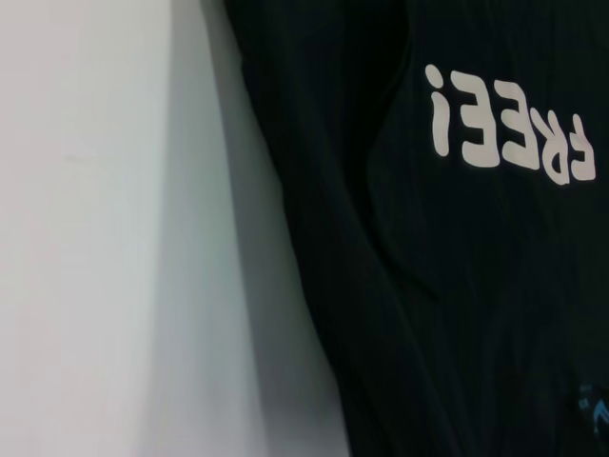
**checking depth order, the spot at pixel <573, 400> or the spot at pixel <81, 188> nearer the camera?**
spot at pixel <81, 188>

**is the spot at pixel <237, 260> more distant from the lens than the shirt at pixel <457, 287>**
no

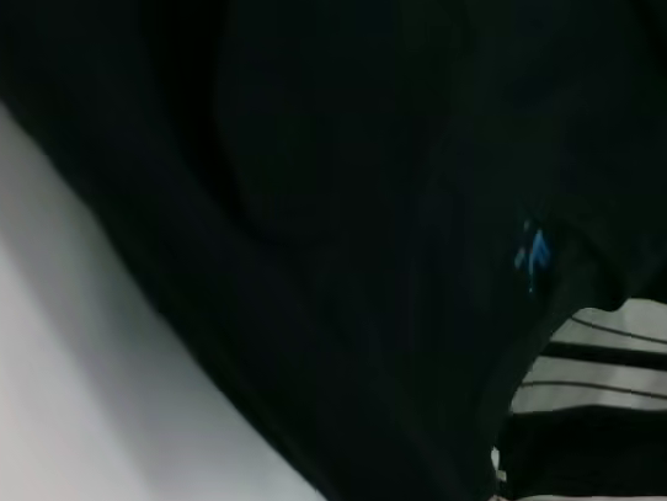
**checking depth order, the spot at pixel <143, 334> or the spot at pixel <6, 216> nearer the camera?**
spot at pixel <6, 216>

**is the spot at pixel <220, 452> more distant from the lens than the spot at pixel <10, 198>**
yes

